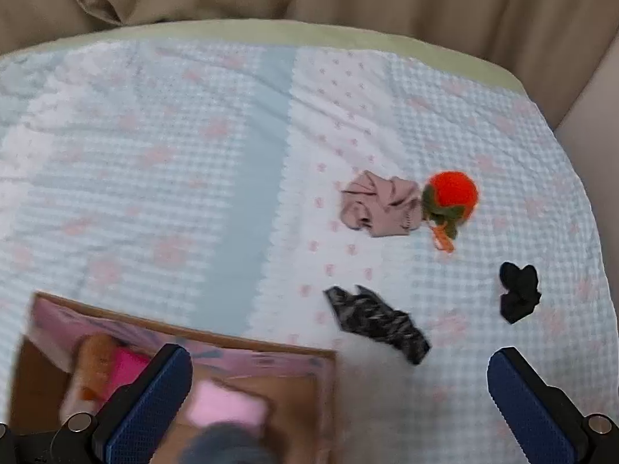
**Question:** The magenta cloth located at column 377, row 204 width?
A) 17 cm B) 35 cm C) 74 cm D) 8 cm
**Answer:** D)

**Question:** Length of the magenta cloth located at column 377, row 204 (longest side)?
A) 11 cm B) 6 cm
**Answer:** A)

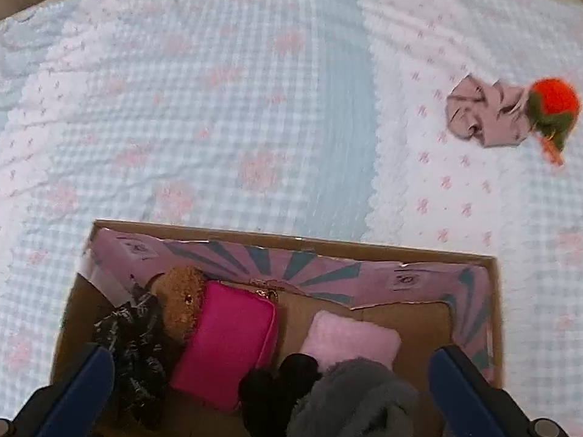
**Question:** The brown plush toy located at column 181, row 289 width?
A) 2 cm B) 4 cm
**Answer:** B)

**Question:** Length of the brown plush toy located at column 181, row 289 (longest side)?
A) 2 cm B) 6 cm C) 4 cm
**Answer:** B)

